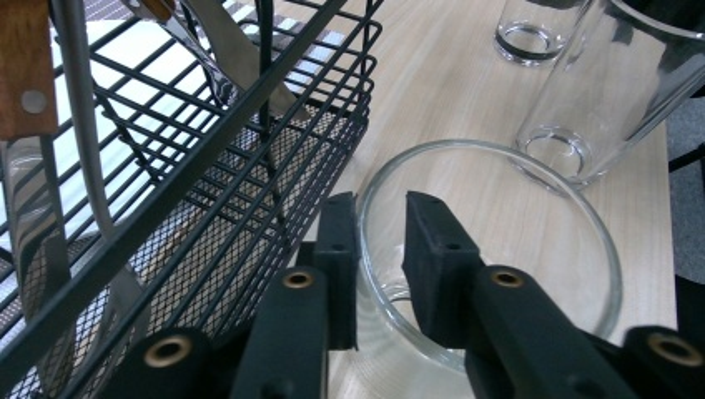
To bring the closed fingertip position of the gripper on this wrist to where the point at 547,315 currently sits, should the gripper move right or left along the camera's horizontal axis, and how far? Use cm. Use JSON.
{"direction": "right", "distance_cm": 2.3}

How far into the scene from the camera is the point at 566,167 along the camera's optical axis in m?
0.22

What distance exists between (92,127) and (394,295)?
0.15m

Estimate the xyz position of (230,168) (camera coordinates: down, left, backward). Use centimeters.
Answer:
(-1.9, 7.4, -21.9)

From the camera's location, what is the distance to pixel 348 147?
210 mm

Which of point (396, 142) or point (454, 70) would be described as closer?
point (396, 142)

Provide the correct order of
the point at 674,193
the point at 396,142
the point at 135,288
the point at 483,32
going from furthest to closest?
the point at 674,193 > the point at 483,32 > the point at 396,142 > the point at 135,288

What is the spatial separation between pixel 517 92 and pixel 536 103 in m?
0.07

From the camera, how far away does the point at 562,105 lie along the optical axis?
19.5 cm

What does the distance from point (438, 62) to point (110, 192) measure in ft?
0.85

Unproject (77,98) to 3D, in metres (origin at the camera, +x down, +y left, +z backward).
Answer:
(-0.027, 0.073, -0.095)

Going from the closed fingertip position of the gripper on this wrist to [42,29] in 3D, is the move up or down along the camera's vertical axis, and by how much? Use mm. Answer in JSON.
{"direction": "up", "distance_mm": 47}

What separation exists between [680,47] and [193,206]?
0.793ft

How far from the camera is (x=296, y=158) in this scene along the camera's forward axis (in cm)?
22.8

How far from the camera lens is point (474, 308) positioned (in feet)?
0.23

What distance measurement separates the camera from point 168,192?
60 millimetres

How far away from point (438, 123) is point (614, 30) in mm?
119

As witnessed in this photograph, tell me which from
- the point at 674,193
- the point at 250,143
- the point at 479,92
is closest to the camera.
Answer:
the point at 250,143

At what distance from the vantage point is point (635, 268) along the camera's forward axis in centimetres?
20.5

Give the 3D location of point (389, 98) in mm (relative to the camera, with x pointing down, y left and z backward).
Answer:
(-78, -29, -276)

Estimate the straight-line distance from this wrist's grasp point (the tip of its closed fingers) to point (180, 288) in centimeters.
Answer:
12.3

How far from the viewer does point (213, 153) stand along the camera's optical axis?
0.07m

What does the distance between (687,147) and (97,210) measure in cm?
153.0

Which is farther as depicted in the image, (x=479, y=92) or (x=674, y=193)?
(x=674, y=193)

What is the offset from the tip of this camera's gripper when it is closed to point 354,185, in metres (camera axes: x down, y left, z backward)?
(-0.017, 0.008, -0.115)

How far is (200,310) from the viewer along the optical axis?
173mm
